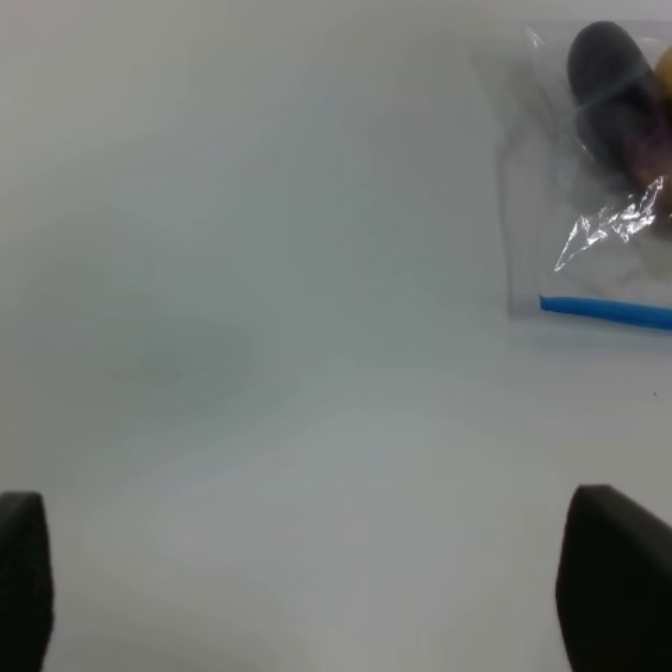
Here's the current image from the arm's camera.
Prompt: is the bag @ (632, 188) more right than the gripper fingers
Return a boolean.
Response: True

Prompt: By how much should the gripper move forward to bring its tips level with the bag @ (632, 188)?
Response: About 39.3 cm

